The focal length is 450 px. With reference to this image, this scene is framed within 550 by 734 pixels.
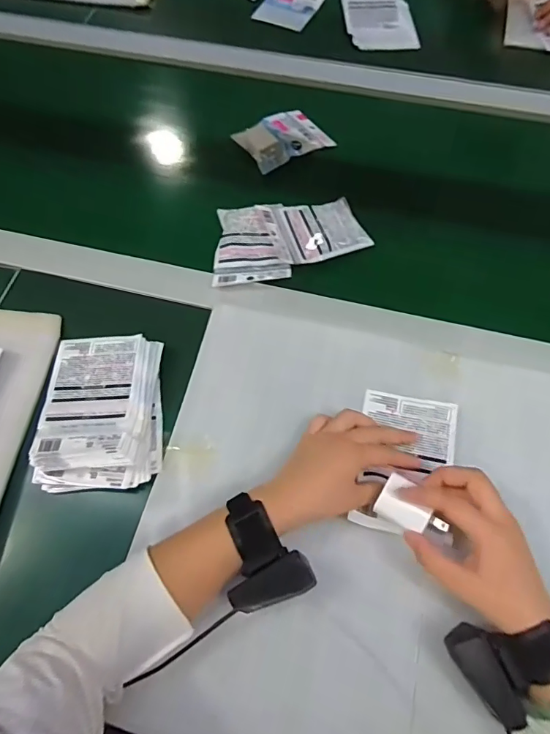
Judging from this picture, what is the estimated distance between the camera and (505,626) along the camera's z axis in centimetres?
35.5

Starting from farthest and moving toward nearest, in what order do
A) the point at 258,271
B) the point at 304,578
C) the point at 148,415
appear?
the point at 258,271
the point at 148,415
the point at 304,578

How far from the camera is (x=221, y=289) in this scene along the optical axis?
1.847ft

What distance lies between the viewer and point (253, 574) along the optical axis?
0.386m

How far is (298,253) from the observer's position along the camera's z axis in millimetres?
568

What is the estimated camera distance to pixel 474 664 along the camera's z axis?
13.98 inches

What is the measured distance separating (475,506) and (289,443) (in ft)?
0.608

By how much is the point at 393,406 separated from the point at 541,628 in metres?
0.224

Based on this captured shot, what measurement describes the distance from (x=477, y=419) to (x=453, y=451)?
0.052 meters

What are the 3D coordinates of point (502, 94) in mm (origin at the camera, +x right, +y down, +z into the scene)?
(364, -435, 705)

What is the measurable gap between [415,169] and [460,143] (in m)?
0.081

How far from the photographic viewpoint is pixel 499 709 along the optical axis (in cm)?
35.1

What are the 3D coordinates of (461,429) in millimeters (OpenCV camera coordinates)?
(198, 67, 478)

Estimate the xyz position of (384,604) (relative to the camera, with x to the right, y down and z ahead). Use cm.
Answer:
(10.3, 22.3, 42.8)

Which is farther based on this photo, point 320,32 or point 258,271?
point 320,32

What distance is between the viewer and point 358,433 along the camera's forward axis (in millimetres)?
444

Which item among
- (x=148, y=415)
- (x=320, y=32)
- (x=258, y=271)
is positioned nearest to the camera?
(x=148, y=415)

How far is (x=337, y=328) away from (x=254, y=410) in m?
0.135

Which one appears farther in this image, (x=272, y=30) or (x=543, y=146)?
(x=272, y=30)

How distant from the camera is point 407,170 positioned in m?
0.792

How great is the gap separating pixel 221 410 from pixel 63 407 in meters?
0.165

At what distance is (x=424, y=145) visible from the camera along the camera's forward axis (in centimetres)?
76.6
